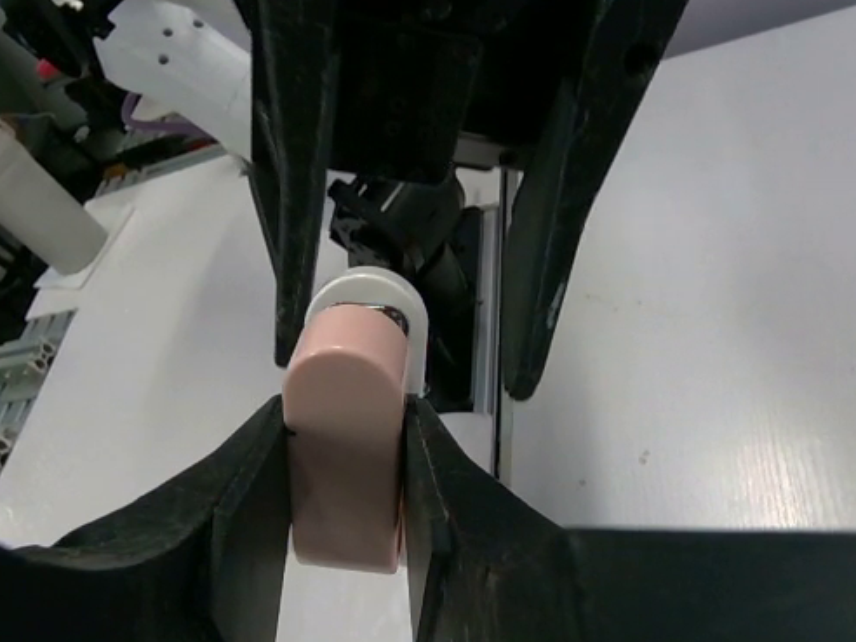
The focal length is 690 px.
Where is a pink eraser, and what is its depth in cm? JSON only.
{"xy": [343, 385], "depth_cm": 11.9}
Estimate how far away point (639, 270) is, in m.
0.493
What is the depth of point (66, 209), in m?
0.826
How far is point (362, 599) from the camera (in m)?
0.434
